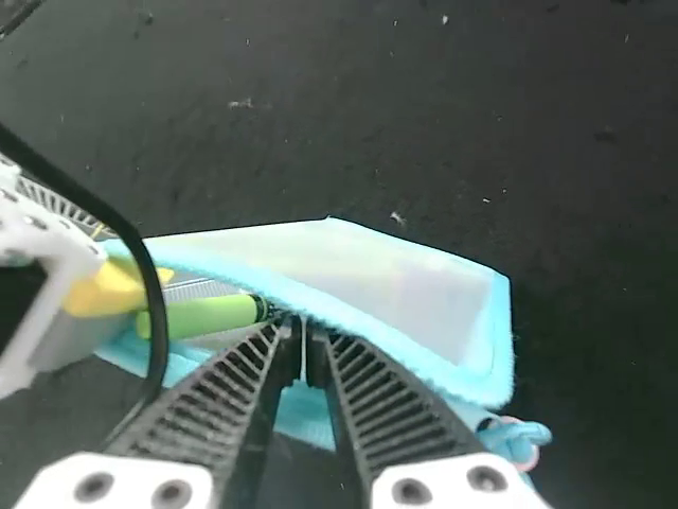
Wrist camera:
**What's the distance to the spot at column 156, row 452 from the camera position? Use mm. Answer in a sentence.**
Relative to the camera, the spot at column 156, row 452 sits at a depth of 81 millimetres.

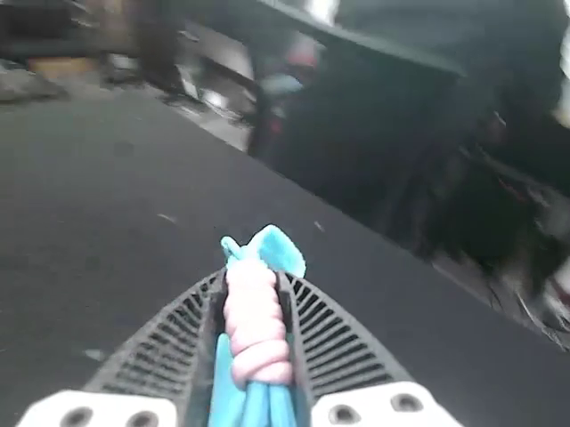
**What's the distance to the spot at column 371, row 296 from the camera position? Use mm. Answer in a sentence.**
Relative to the camera, the spot at column 371, row 296 sits at a depth of 427 millimetres.

